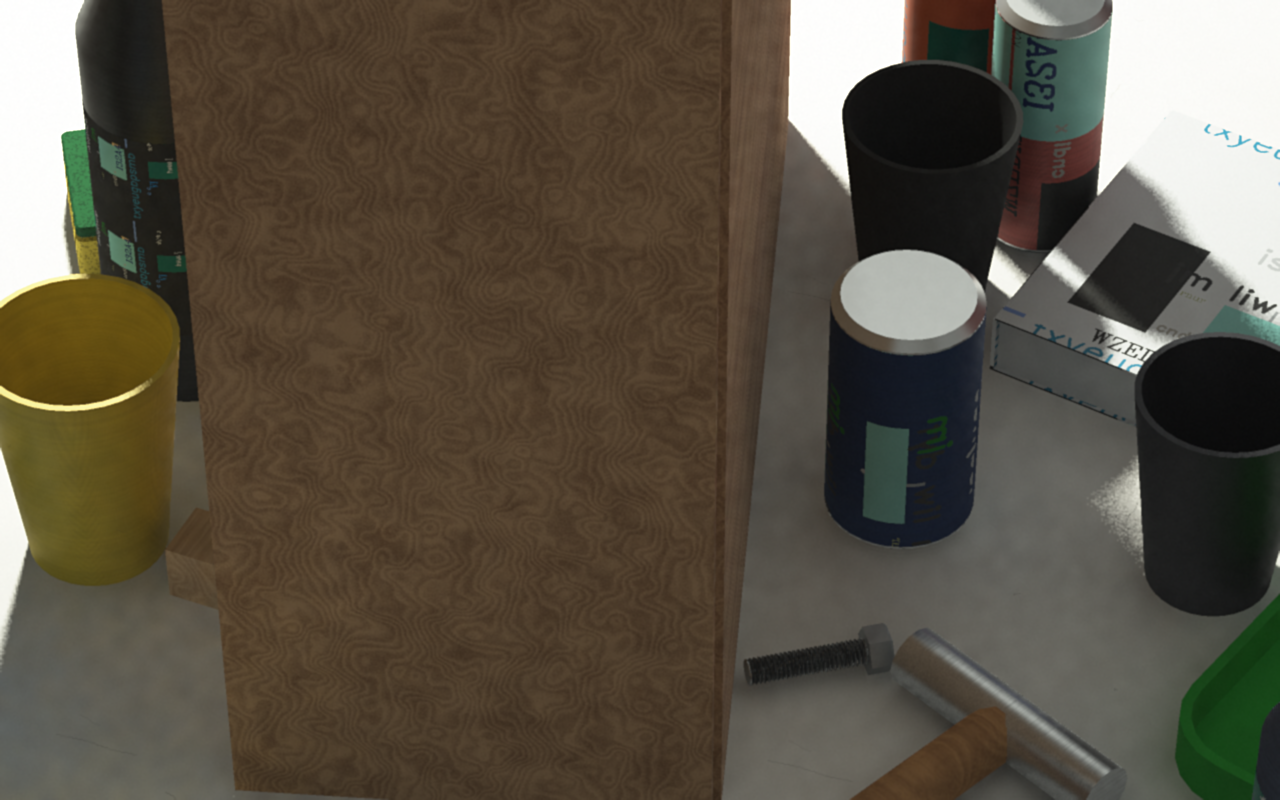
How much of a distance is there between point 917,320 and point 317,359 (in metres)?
0.310

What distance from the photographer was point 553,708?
1819 mm

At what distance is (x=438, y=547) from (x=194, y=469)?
27.7cm

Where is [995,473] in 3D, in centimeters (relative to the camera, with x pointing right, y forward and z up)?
(15.8, 200.9, -3.3)

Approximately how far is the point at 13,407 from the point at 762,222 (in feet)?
1.085

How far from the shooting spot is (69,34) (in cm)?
224.6

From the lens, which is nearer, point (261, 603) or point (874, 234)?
point (261, 603)

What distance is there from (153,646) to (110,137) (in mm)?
221

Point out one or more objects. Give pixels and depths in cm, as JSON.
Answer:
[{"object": "book", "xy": [1151, 268], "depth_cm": 206.3}]

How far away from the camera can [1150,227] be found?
2.085 m

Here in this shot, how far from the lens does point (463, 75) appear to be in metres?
1.604

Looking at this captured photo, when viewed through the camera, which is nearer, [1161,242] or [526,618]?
[526,618]

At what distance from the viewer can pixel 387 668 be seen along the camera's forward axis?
5.945 feet

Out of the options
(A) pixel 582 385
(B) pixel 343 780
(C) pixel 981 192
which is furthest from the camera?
(C) pixel 981 192

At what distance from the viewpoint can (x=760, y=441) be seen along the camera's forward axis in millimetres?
2024

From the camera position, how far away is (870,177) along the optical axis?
2021mm

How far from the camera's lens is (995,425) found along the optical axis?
6.666 ft

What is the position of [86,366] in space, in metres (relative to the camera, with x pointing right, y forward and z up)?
(-0.240, 1.959, 0.015)
